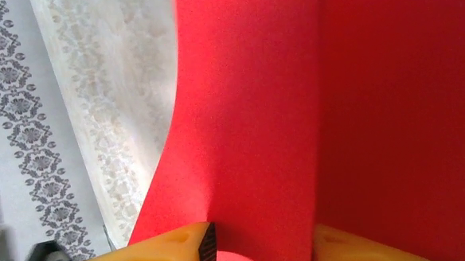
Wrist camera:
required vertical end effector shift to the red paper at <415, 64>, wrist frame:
6 centimetres up
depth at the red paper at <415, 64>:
6 centimetres
